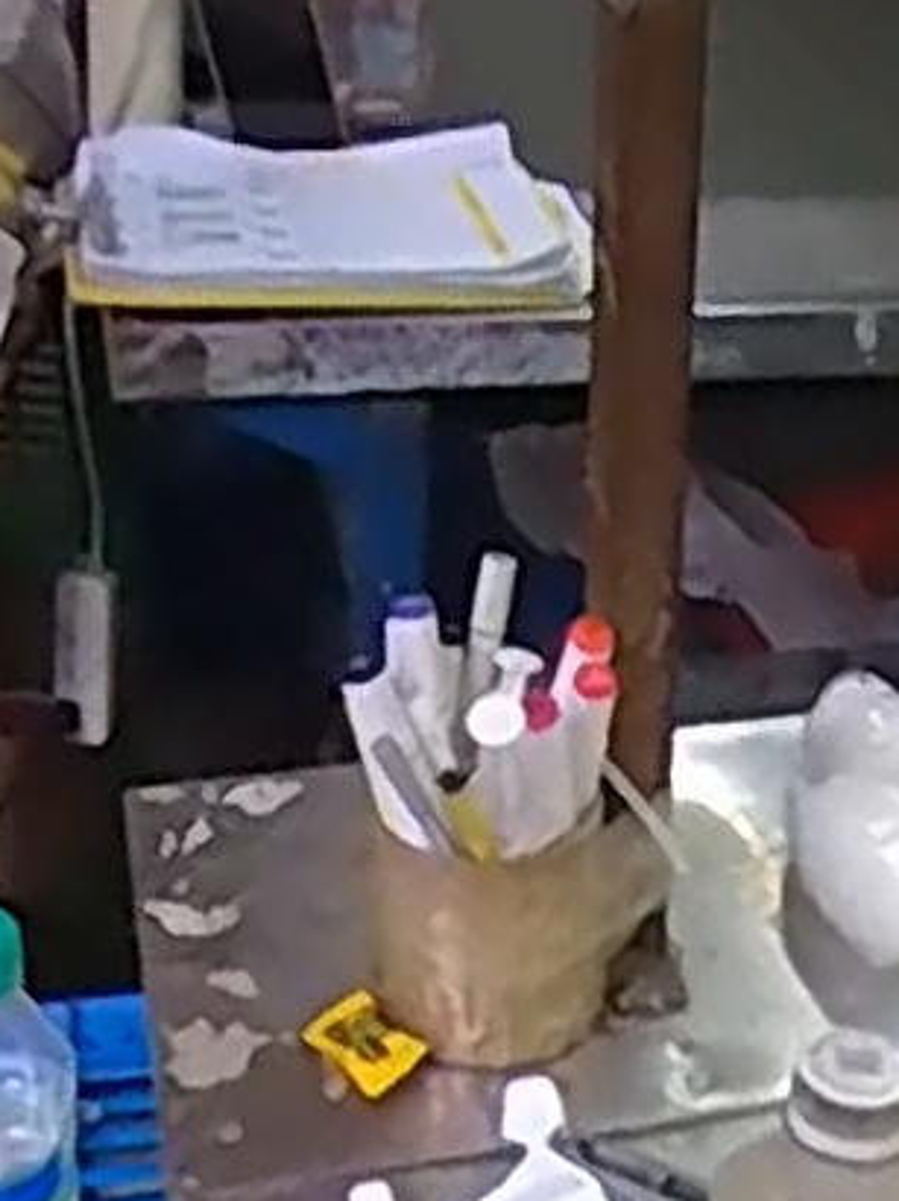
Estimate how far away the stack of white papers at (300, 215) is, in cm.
141.3
